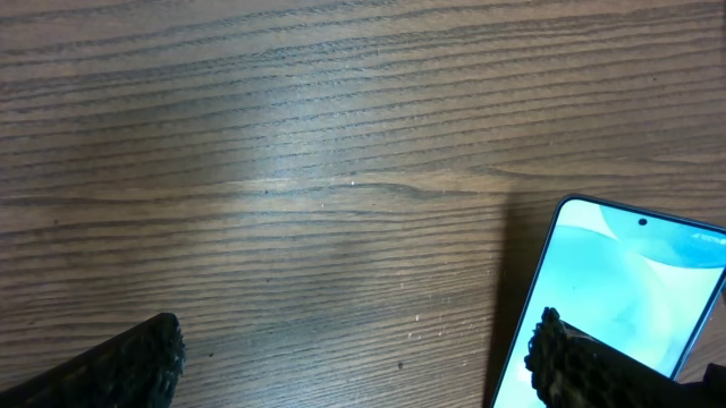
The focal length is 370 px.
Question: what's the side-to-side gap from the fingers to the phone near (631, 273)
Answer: 5.5 in right, more or less.

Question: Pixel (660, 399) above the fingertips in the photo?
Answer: No.

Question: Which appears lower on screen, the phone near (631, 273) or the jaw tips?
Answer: The jaw tips are lower in the picture.

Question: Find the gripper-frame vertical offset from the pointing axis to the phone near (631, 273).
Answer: Go 1.7 in down.

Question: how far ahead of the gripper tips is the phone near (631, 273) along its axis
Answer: About 3.3 in, forward only.

